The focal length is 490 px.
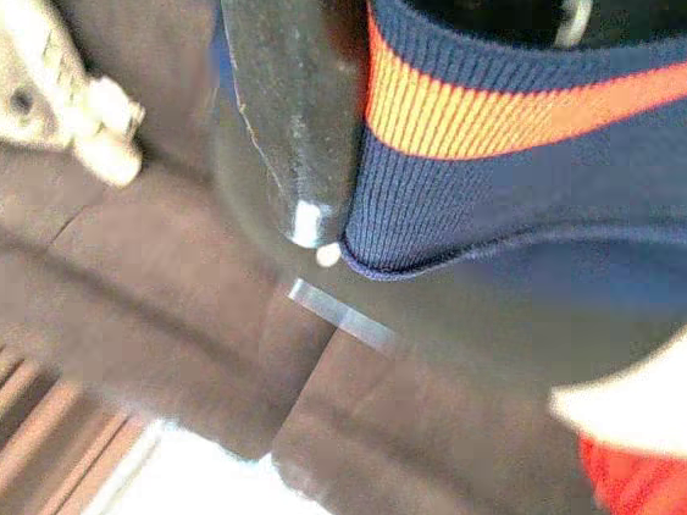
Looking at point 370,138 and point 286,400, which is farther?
point 286,400

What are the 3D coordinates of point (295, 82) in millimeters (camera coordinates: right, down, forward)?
(-6, -20, 57)

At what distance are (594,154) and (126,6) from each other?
741 mm

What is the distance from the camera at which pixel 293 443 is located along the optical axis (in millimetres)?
916

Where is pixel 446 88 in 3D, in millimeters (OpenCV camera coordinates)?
(11, -19, 54)

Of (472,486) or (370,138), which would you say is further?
(472,486)

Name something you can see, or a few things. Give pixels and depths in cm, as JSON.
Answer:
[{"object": "ribbed striped hem", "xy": [497, 104], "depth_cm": 5.5}]

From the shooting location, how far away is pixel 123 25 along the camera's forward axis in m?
0.671

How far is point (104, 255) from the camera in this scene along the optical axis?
0.921 meters

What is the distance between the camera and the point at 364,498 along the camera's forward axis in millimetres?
881

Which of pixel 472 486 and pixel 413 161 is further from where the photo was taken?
pixel 472 486

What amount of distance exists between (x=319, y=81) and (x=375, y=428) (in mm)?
915

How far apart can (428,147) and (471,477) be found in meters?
0.937

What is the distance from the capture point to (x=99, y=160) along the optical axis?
0.817 metres

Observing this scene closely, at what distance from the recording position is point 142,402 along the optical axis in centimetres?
91.6

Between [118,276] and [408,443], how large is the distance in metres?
0.626

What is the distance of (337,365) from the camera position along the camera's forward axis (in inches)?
36.72

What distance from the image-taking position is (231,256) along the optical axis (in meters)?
0.957
